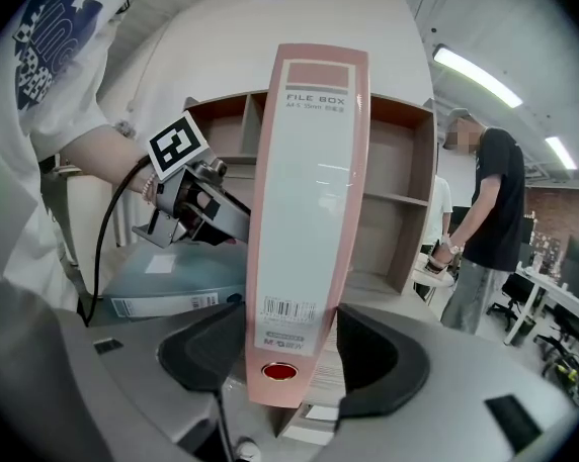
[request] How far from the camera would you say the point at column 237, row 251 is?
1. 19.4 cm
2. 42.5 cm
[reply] 2. 42.5 cm
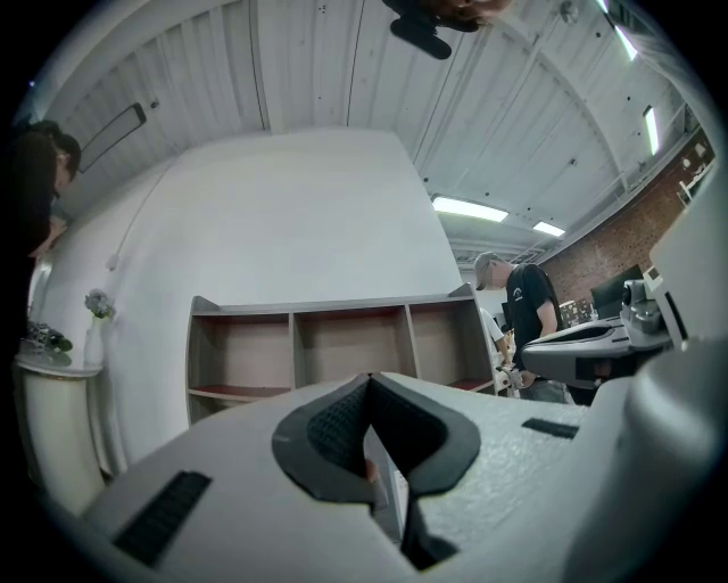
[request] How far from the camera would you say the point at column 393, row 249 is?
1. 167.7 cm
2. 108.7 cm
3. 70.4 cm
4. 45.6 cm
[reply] 3. 70.4 cm
